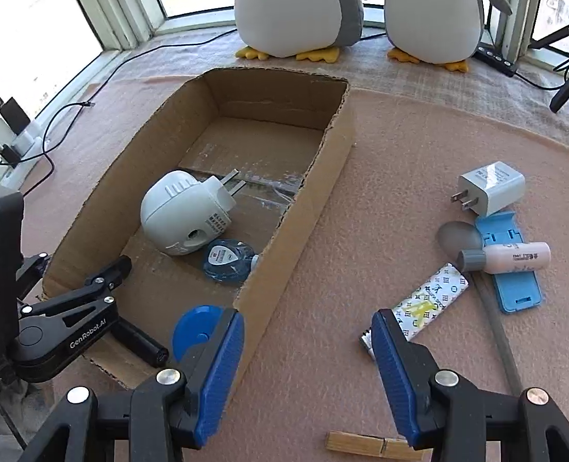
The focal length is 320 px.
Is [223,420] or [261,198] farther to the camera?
[261,198]

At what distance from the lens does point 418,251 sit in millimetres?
215

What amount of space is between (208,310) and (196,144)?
183 millimetres

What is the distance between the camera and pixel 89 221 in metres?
0.23

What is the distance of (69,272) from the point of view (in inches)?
8.71

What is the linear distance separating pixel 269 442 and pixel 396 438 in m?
0.08

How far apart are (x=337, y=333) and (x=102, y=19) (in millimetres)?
732

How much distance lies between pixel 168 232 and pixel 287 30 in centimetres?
29.8

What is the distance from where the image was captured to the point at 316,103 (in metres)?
0.26

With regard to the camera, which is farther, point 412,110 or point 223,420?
point 412,110

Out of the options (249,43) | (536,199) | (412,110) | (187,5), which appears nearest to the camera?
(536,199)

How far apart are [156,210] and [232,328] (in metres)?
0.14

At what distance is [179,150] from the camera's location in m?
0.30

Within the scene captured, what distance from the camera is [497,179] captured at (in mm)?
198

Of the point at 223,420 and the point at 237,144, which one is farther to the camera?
the point at 237,144

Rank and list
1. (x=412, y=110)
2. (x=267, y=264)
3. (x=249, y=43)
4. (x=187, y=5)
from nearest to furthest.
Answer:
(x=267, y=264)
(x=412, y=110)
(x=249, y=43)
(x=187, y=5)

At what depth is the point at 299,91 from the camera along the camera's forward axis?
263 millimetres

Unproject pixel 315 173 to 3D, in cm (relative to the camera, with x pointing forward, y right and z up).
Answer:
(19.7, 1.9, 3.6)

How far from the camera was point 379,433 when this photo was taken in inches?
6.30

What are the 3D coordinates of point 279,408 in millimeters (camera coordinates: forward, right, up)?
(181, -5, -113)

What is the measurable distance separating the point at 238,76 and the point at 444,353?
0.29m

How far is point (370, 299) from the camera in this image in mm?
206

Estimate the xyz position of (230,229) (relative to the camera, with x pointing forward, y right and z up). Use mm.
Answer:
(252, -43, 1)
